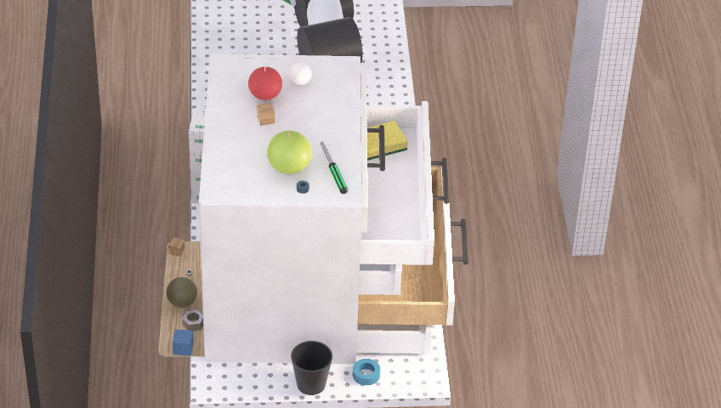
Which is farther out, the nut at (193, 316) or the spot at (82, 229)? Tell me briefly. My answer is the spot at (82, 229).
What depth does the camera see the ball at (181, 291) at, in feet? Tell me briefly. Looks like 13.3ft.
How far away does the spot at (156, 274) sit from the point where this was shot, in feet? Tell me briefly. About 17.8ft.
